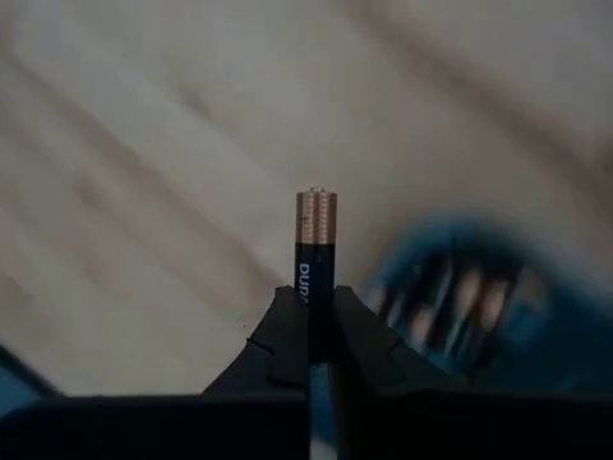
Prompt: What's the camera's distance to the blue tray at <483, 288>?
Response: 22.3 cm

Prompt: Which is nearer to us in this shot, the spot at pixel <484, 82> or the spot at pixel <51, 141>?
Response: the spot at pixel <484, 82>

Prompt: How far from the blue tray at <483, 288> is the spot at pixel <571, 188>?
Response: 6.2 cm

